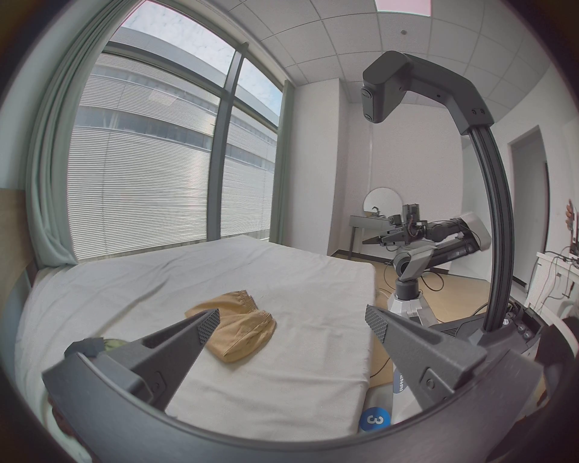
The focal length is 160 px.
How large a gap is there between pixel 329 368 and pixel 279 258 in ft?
2.884

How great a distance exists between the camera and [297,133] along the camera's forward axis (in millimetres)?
2177

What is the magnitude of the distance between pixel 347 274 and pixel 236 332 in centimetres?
81.7

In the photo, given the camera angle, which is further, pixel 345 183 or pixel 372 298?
pixel 345 183

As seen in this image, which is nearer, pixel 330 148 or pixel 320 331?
pixel 320 331

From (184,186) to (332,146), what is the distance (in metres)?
1.928

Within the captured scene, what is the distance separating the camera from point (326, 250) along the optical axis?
7.361 ft

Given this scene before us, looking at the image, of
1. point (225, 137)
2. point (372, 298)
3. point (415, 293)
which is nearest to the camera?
point (415, 293)

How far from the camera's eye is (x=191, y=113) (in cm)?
111.9

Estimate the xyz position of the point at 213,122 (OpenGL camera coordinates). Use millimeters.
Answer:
(-809, 1171, -1359)

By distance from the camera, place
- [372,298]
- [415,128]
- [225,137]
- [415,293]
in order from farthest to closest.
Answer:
[415,128] → [225,137] → [372,298] → [415,293]

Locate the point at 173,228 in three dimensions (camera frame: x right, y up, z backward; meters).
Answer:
(-1.045, 0.030, -1.214)

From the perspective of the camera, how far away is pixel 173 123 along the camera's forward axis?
3.302 ft

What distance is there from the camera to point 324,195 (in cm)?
216.1

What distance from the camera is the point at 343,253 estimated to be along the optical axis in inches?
110.05

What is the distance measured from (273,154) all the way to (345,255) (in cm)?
214.6

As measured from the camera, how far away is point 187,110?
107.2 centimetres

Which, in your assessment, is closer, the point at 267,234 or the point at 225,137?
the point at 225,137

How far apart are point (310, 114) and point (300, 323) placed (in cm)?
265.0

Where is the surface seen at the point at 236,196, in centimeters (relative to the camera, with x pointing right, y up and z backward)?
(-62.6, 42.3, -179.1)

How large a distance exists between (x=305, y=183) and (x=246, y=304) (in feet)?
6.626

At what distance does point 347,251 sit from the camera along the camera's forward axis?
2.763 meters

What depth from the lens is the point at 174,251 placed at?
3.407ft
